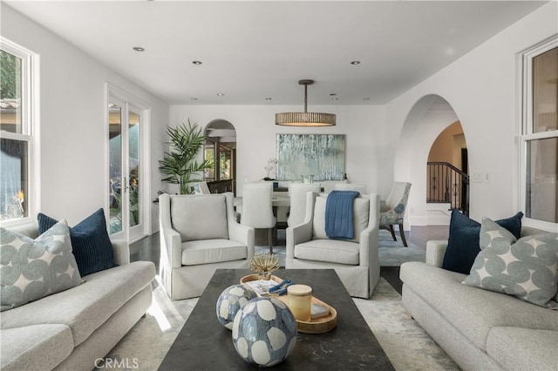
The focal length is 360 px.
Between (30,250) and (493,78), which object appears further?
(493,78)

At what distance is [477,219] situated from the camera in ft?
13.2

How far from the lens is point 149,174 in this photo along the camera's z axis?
6.47 metres

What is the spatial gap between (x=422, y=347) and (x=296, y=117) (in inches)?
142

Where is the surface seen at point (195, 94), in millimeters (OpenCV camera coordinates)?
(-1489, -1630, 6508)

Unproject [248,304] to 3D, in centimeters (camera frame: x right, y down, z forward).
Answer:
(-12, 47, 143)

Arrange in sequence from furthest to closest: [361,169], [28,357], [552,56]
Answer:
[361,169] → [552,56] → [28,357]

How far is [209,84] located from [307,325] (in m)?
4.81

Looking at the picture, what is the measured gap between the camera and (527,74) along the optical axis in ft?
10.7

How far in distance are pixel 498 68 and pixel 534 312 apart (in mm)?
2572

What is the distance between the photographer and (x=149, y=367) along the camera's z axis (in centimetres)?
214

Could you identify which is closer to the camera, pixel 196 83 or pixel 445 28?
pixel 445 28

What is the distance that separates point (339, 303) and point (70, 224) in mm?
3272

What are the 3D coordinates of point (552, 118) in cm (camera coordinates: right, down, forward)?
(231, -57, 307)

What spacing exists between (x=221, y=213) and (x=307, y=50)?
2030mm

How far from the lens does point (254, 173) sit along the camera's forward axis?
7.78 meters

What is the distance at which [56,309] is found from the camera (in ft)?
6.17

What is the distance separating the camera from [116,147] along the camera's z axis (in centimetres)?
534

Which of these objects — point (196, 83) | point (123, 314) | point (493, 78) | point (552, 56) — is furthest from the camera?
point (196, 83)

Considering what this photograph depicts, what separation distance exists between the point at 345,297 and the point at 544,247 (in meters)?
1.19

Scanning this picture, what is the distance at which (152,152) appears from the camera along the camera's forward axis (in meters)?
6.57

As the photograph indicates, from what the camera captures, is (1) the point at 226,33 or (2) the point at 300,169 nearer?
(1) the point at 226,33

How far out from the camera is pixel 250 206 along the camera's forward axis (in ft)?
16.8
